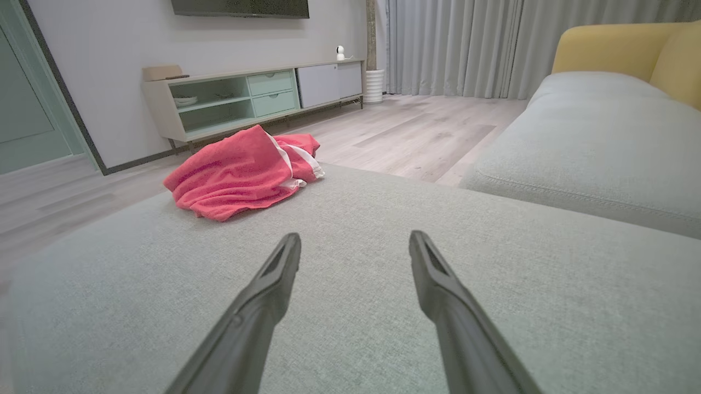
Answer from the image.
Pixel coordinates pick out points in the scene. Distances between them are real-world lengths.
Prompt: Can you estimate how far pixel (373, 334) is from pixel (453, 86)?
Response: 3.86m

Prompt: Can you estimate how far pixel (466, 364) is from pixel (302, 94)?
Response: 2.53m

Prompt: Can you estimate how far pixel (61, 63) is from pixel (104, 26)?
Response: 0.33m

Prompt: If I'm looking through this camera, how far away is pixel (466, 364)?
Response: About 0.06m.

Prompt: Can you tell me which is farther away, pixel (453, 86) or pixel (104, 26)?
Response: I'd go with pixel (453, 86).

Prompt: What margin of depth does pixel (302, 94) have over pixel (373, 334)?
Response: Approximately 2.11m.

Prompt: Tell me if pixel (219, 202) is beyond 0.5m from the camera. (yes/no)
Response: no

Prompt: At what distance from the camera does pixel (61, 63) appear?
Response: Roughly 1.42m from the viewpoint.

